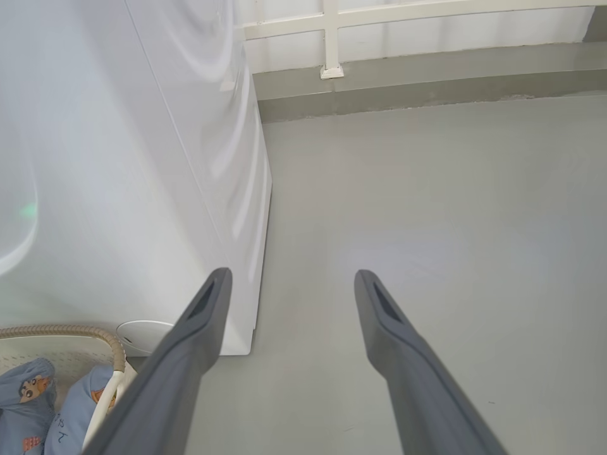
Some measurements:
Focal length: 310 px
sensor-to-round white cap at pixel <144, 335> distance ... 0.367m
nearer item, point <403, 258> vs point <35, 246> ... point <35, 246>
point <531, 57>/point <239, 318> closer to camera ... point <239, 318>
